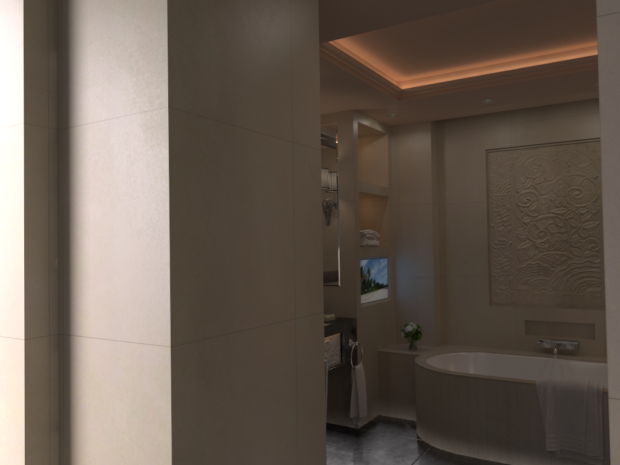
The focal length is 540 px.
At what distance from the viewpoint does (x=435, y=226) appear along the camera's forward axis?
15.5 ft

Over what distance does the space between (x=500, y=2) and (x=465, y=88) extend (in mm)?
1052

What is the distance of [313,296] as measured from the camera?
79.8 inches

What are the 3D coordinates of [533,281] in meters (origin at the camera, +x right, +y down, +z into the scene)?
(1.83, 0.40, 4.39)

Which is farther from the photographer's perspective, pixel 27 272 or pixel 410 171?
pixel 410 171

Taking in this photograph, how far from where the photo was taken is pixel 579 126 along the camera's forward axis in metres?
4.21

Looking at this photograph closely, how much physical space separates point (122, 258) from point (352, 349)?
272 centimetres

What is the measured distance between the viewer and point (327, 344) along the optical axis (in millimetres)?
3752

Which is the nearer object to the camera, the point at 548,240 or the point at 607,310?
the point at 607,310

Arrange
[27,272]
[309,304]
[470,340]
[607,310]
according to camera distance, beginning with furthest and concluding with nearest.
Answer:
[470,340], [309,304], [27,272], [607,310]

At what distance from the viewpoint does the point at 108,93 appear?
5.09ft

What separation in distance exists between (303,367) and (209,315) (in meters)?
0.55

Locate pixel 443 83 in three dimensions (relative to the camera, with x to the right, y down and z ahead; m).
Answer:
(0.95, -1.05, 3.80)

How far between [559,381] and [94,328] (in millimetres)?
2833

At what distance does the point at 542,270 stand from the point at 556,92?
1412 mm

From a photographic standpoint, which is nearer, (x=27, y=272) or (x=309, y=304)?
(x=27, y=272)

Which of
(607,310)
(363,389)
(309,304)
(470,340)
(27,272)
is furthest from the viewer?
(470,340)

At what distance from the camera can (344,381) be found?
13.9 feet

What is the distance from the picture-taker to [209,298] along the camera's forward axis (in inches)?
60.5

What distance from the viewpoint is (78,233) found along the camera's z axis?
1.62 m

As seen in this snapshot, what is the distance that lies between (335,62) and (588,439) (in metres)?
2.68

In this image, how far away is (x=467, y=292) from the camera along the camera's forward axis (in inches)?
183

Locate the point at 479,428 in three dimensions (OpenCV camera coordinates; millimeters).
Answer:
(1122, 1294, 3546)
